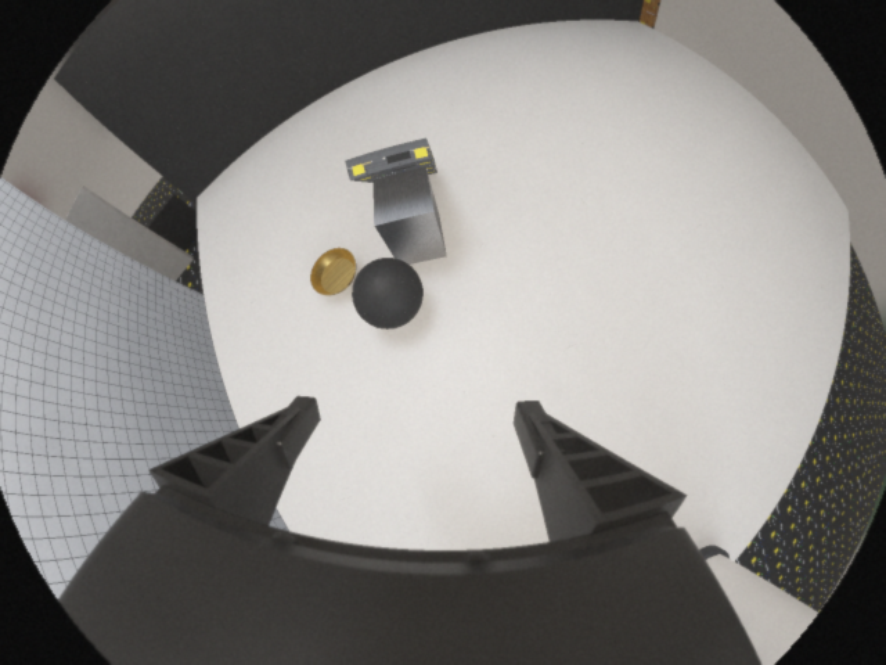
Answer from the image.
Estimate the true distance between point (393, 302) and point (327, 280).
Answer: 12.6 centimetres
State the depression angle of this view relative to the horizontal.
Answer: 73 deg
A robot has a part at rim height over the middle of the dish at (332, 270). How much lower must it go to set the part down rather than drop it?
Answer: 1.3 centimetres
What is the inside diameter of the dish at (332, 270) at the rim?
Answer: 5.7 centimetres
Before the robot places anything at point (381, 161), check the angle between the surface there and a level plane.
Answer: 43 deg
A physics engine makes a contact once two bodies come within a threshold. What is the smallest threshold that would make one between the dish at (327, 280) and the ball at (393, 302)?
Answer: 2.4 centimetres
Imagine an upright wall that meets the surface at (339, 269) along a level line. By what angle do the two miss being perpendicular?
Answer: 0 deg
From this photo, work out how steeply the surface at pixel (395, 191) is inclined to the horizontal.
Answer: 0 deg
